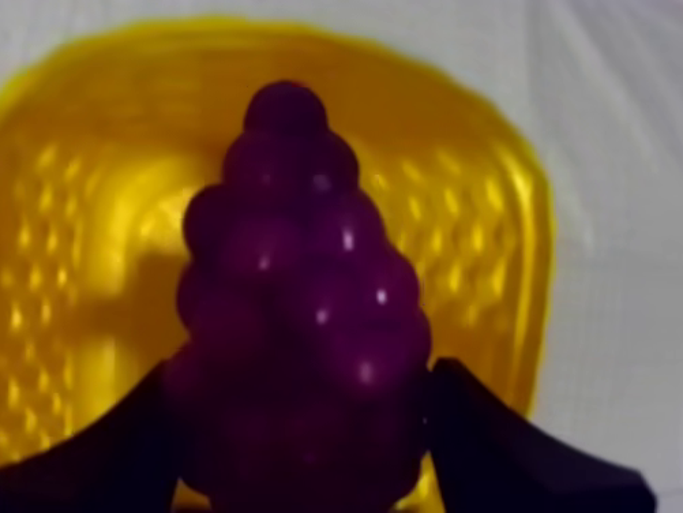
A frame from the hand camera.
### 2.8 inches: is the yellow basket at (34, 300) farther than that from the camera? Yes or no?
yes

### Where along the depth axis is the spot at (584, 373), counting from the camera?
11.1 inches

### What is the Euclidean distance between the spot at (78, 266) and the spot at (426, 42)?
7.6 inches

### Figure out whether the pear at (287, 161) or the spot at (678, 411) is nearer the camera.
no pear in this image

